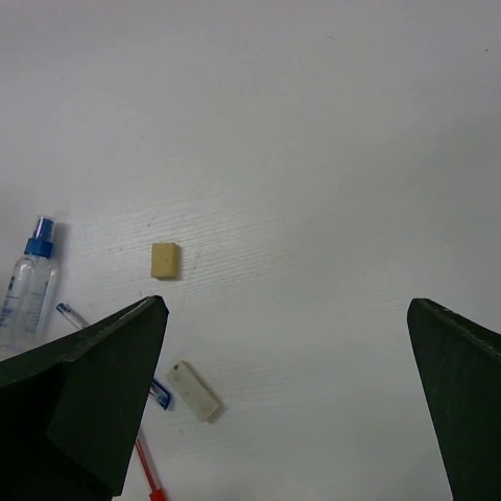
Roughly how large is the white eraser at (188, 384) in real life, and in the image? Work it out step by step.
Actual span ~ 5.4 cm
Endpoints: (174, 367), (214, 415)
Span in pixels = sqrt((214 - 174)**2 + (415 - 367)**2) = 62 px
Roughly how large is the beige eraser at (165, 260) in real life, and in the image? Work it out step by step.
Actual span ~ 3.3 cm
Endpoints: (164, 279), (166, 243)
Span in pixels = sqrt((166 - 164)**2 + (279 - 243)**2) = 36 px
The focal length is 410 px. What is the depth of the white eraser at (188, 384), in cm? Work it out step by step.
Distance from the camera = focal length * actual span / span in pixels = 410 * 5.4 / 62 = 35.7 cm
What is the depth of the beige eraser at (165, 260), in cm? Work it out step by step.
Distance from the camera = focal length * actual span / span in pixels = 410 * 3.3 / 36 = 37.6 cm
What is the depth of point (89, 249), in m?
0.41
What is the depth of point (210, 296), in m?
0.38
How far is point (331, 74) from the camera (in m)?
0.41
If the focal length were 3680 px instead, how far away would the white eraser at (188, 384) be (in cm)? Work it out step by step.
Distance from the camera = focal length * actual span / span in pixels = 3680 * 5.4 / 62 = 320.5 cm
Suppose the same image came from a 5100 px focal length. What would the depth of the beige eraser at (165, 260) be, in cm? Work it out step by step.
Distance from the camera = focal length * actual span / span in pixels = 5100 * 3.3 / 36 = 467.5 cm
